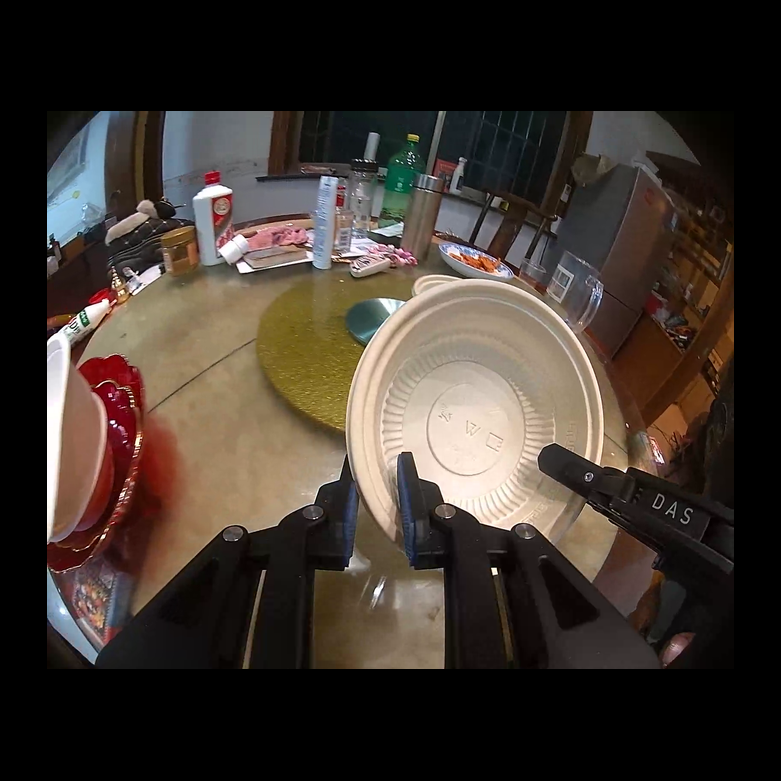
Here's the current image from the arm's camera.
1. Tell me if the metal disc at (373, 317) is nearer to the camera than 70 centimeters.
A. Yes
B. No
A
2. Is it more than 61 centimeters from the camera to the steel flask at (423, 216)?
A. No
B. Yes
A
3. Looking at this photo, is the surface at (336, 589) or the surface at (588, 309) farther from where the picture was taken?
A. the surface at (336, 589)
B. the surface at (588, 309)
B
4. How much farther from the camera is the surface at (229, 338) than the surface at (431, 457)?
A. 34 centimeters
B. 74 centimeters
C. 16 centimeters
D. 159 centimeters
C
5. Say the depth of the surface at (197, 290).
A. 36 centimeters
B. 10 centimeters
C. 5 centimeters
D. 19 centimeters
A
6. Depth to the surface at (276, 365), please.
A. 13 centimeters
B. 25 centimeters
B
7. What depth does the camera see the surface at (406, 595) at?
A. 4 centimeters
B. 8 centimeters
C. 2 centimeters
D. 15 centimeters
D
